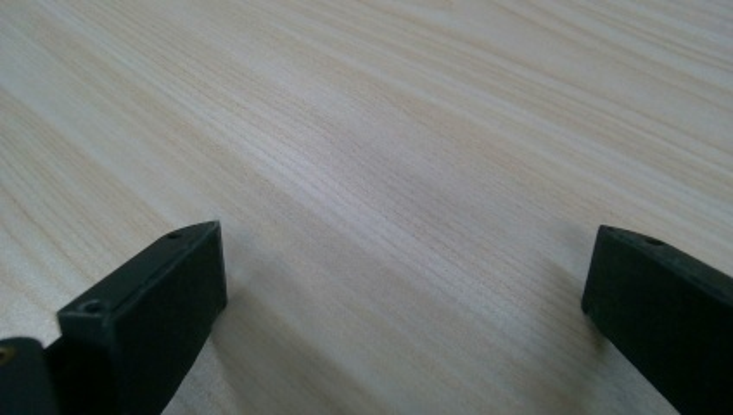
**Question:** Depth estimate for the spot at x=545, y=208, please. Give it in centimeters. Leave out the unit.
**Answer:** 11

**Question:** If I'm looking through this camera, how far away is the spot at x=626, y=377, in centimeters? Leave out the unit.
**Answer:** 9

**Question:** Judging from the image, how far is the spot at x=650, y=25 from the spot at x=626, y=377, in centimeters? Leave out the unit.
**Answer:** 14

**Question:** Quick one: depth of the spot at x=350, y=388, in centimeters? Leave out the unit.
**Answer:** 9

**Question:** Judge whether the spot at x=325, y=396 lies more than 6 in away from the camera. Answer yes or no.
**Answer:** no

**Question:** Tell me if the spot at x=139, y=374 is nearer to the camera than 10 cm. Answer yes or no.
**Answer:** yes

